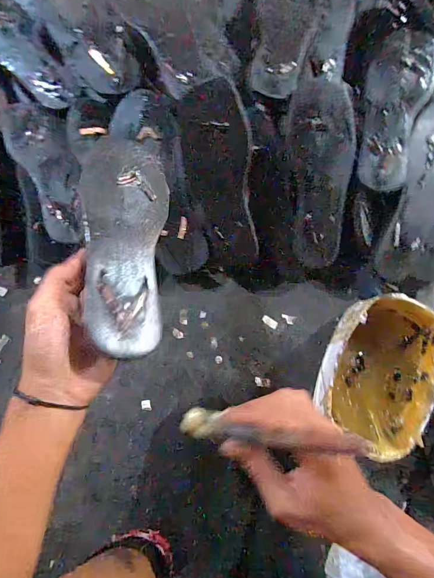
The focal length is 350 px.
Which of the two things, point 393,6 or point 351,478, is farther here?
point 393,6

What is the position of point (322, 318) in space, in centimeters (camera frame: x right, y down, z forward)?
(15.7, 4.4, 51.5)

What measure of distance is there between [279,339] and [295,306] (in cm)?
5.6

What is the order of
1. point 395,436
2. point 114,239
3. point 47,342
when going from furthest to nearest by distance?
point 395,436, point 114,239, point 47,342

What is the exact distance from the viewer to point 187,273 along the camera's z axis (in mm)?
513

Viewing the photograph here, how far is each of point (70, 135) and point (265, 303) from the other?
1.206 ft

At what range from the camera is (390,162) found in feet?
1.548

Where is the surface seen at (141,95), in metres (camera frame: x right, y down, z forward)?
(-0.106, -0.270, 0.482)

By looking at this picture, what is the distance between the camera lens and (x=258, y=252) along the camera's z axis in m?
0.521

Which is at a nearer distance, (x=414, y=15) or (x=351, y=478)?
(x=351, y=478)

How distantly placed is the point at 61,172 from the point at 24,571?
0.434 m

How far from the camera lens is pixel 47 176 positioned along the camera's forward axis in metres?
0.470

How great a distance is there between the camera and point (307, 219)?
0.503 metres

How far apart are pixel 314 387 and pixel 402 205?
28.8 cm

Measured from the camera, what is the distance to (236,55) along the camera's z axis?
47.8 centimetres

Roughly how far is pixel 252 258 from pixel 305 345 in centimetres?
15.3

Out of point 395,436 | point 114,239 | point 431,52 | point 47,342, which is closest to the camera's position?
point 47,342

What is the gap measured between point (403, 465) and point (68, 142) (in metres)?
0.652

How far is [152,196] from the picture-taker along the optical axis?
0.352 metres

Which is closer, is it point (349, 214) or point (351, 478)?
point (351, 478)

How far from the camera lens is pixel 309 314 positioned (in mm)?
519

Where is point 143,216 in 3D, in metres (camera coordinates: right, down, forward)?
(-0.071, -0.070, 0.334)

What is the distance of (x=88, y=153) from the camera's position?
1.562ft
